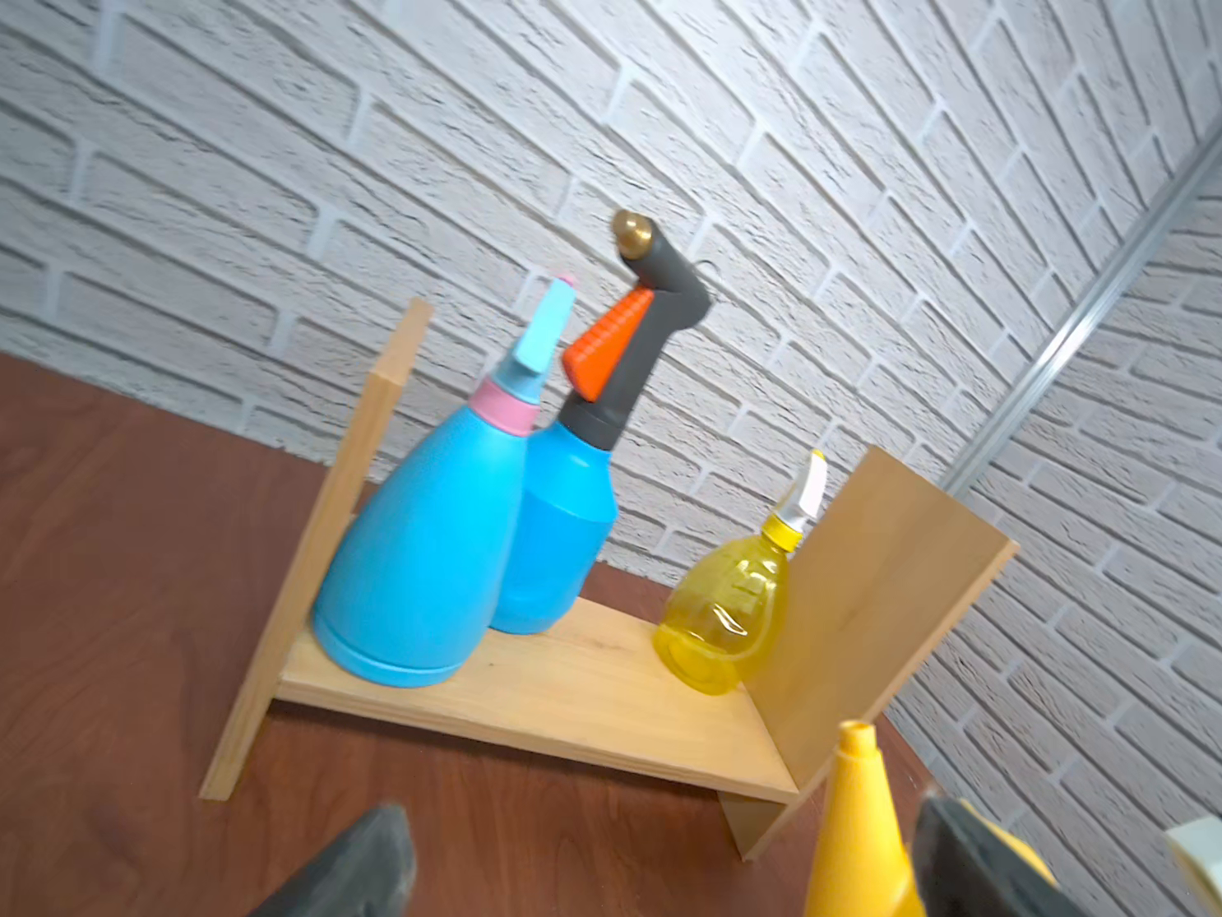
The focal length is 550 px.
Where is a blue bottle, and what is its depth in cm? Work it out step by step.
Position in the image: (571, 505)
Edge pixels: (521, 633), (669, 243)
Size in pixels = √((669 − 521)² + (633 − 243)²) = 417 px
Physical size ≈ 23.7 cm
Depth = focal length × physical size ÷ size in pixels = 550 × 23.7 ÷ 417 = 31.3 cm
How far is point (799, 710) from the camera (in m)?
0.441
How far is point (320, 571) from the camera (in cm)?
23.1
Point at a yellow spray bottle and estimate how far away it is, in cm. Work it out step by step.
Position in the image: (719, 628)
Edge pixels: (680, 678), (826, 478)
Size in pixels = √((826 − 680)² + (678 − 478)²) = 248 px
Physical size ≈ 18.4 cm
Depth = focal length × physical size ÷ size in pixels = 550 × 18.4 ÷ 248 = 40.8 cm
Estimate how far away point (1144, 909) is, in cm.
60.7
